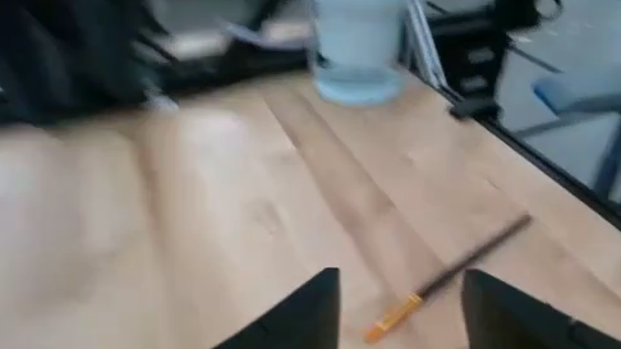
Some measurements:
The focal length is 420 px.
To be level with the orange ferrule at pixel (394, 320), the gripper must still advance 13.1 centimetres.
